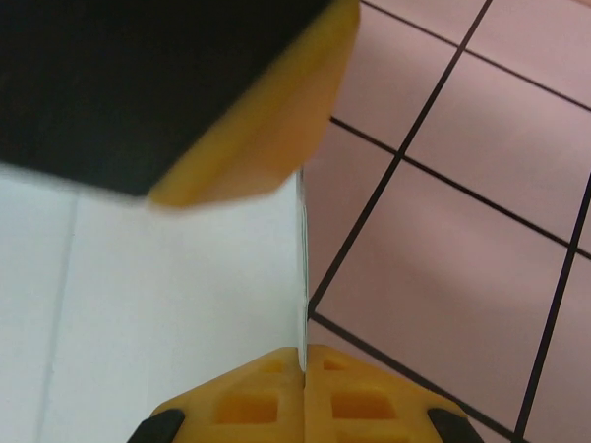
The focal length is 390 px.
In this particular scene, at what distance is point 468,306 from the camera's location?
179mm

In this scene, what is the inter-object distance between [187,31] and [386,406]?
65mm

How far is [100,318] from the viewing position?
0.478ft

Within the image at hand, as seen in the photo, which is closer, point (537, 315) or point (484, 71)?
point (537, 315)

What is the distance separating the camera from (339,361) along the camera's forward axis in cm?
8.0

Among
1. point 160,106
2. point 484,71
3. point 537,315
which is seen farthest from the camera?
point 484,71

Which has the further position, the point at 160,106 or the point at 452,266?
the point at 452,266

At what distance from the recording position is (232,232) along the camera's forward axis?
0.139m

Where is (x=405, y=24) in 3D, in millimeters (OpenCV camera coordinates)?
(73, -131, 257)

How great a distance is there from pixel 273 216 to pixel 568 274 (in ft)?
0.513

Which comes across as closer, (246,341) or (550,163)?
(246,341)

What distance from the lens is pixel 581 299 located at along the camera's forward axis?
0.186 metres

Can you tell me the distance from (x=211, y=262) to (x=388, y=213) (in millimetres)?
98

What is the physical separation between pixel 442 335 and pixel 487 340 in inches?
0.83

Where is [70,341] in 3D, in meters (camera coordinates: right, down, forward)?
(-0.086, 0.046, 0.146)

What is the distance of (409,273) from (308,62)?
0.510 ft

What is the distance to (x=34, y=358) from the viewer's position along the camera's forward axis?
14.6cm

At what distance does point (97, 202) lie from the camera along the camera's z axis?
162mm

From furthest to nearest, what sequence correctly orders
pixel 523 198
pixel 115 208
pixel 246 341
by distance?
pixel 523 198
pixel 115 208
pixel 246 341

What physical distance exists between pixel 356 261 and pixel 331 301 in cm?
2.3

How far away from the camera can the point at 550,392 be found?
166mm

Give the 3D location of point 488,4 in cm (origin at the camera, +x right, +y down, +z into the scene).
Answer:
(13.6, -15.3, 27.3)

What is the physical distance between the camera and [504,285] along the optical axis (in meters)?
0.186
